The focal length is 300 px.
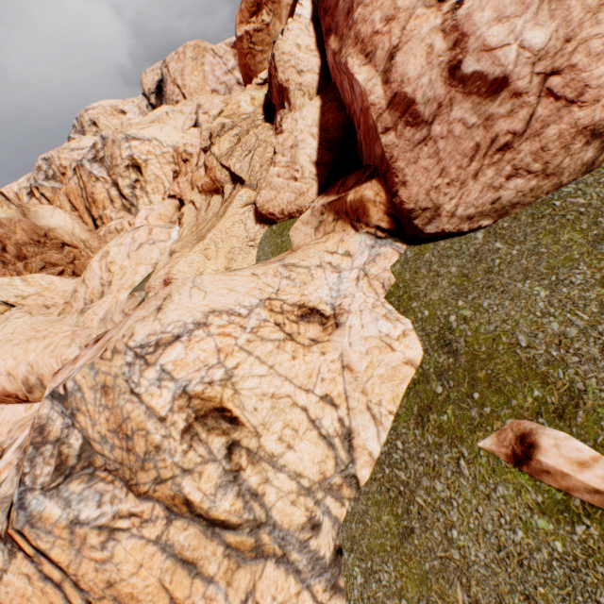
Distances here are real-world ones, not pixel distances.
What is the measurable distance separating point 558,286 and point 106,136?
52.7 m

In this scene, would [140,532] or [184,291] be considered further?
[184,291]

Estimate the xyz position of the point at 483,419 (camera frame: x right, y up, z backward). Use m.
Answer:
(1.87, -1.21, -3.11)

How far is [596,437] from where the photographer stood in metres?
2.58

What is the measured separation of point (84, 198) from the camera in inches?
1654

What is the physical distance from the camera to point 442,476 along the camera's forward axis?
317cm

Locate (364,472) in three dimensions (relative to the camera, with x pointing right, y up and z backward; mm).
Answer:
(771, -2093, -3711)

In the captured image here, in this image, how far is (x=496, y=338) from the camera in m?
3.33

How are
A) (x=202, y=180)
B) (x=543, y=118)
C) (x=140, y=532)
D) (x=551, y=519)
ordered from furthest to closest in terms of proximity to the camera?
(x=202, y=180) > (x=543, y=118) > (x=140, y=532) > (x=551, y=519)

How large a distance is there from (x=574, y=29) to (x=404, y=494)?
532 centimetres

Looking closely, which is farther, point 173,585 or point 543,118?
point 543,118

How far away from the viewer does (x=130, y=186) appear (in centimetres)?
3966

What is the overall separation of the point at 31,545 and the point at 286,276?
4281mm

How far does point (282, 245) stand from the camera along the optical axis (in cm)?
638

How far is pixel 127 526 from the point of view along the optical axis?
311 cm

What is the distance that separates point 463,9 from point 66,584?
7877 millimetres

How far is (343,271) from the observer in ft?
15.5

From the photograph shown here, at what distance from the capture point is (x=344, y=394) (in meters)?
3.87

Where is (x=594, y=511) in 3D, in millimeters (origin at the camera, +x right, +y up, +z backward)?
(2397, -1723, -2479)

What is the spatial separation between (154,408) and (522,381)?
386cm

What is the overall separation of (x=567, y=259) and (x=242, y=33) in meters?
10.9

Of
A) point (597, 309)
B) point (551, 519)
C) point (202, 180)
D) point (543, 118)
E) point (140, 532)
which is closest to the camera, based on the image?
point (551, 519)

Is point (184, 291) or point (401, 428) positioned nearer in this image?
point (401, 428)
